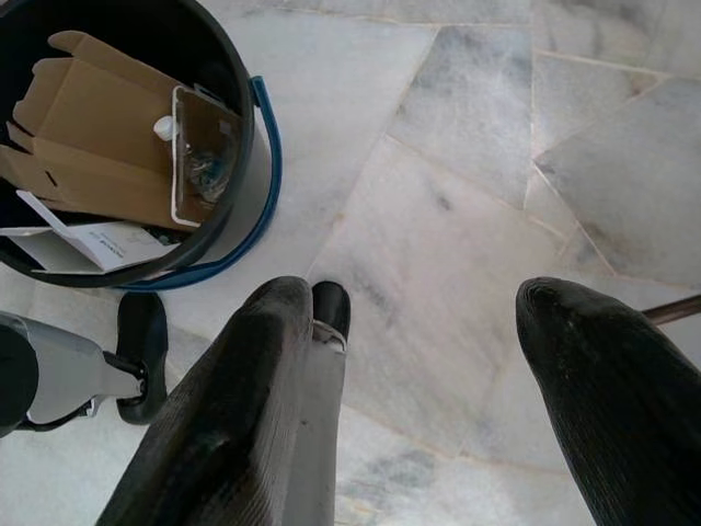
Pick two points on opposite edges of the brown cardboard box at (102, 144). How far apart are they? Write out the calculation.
Physical size ≈ 17.4 cm
Opposite edges: (91, 213), (118, 51)
Apparent size = sqrt((118 - 91)^2 + (213 - 51)^2) = 164 px
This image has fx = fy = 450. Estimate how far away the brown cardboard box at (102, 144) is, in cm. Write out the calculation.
Depth = focal length * physical size / apparent size = 450 * 17.4 / 164 = 47.7 cm
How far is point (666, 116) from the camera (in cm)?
64.5
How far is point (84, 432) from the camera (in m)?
0.673
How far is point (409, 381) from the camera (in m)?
0.648
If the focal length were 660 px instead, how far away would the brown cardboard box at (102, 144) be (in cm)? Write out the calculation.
Depth = focal length * physical size / apparent size = 660 * 17.4 / 164 = 70.0 cm
